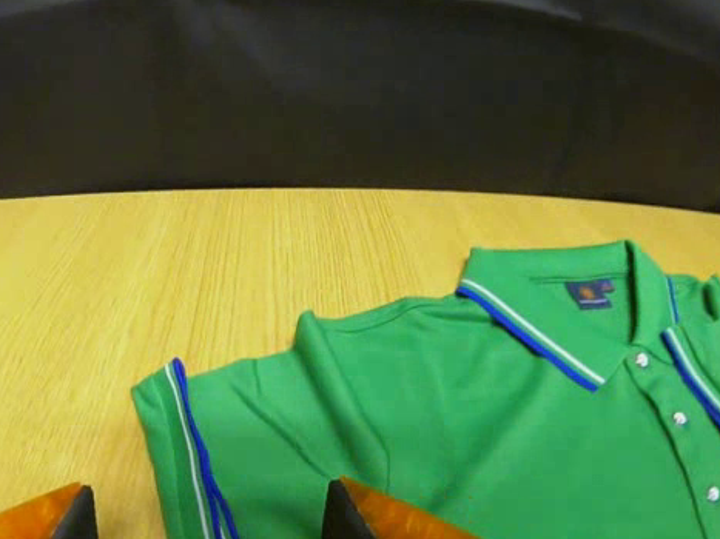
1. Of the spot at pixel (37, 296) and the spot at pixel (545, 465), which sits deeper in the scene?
The spot at pixel (37, 296)
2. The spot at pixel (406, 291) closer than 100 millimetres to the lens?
No
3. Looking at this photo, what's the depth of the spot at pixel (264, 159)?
359 millimetres
